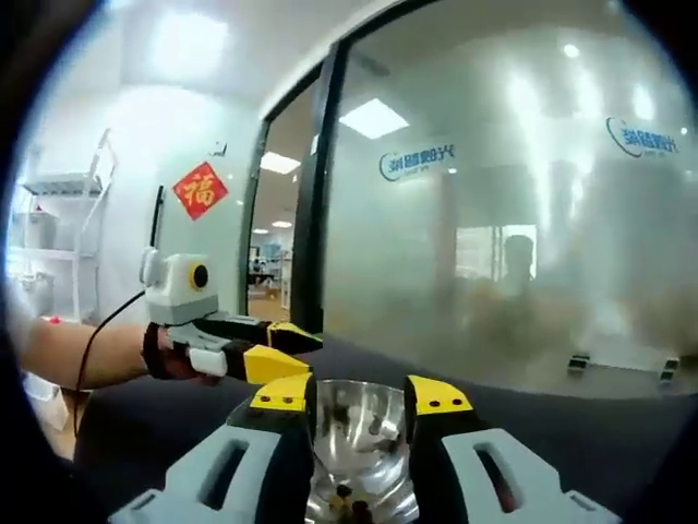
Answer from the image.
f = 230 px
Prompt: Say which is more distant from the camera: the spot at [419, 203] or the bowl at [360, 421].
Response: The spot at [419, 203]

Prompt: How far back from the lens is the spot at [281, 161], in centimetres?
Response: 166.3 cm

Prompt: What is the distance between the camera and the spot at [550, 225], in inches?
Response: 13.5 in

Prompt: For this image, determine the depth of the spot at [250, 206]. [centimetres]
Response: 158.0 cm

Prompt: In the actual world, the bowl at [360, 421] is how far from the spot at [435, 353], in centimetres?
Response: 38.0 cm

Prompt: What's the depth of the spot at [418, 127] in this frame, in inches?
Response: 21.8 in

